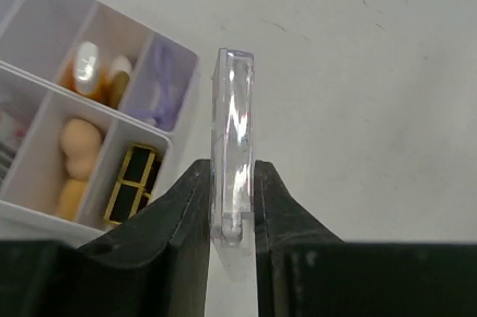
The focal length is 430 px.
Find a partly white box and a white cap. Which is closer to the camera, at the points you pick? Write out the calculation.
Partly white box: at (53, 15), depth ≈ 39.8 cm
White cap: at (86, 63), depth ≈ 32.5 cm
Compare the depths: 32.5 < 39.8
Closer to the camera: white cap
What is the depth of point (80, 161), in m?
0.371
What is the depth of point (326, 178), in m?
0.456
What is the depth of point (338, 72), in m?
0.516
